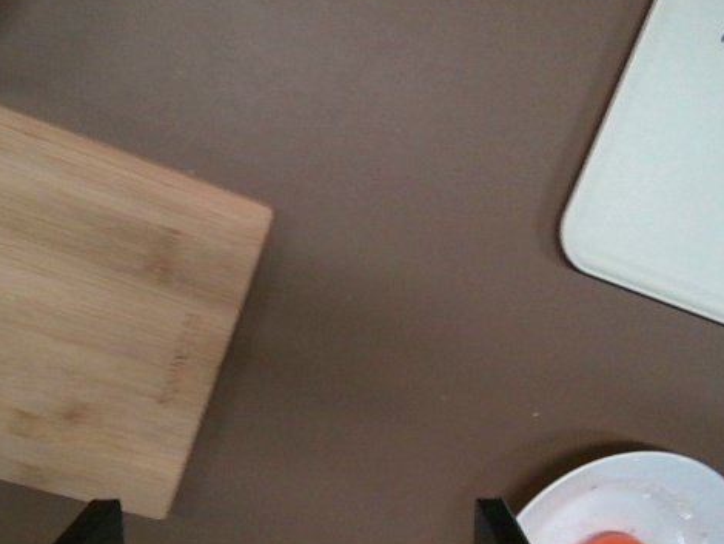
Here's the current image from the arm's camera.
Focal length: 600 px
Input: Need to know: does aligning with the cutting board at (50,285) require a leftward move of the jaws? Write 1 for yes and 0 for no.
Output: 1
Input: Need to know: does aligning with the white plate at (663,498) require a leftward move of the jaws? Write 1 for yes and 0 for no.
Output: 0
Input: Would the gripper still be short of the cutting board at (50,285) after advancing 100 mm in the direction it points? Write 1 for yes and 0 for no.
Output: 1
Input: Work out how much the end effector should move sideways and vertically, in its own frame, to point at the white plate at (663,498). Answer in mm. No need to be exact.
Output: 273 right, 137 down
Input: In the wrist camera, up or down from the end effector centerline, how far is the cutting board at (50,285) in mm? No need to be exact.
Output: 43 up
